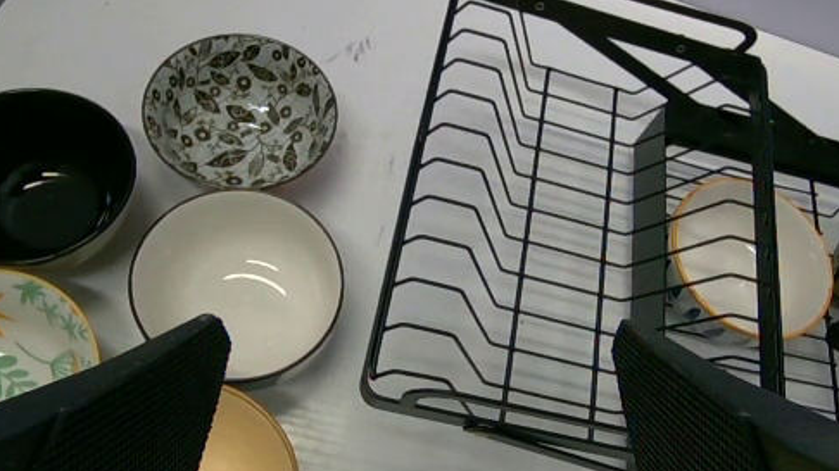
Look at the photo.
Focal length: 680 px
How far away does the leaf-patterned bowl at 237,104 sit from the point where this was shot, in inches? A rough figure will do. Write numbers in words. Answer: nineteen inches
State the distance between the gripper fingertips and the black bowl at 23,178. I need it in inches. A rough figure will do. Write numbers in words. Answer: fifteen inches
Left or right: where is the leaf-patterned bowl at 237,104 relative to the jaws? Answer: left
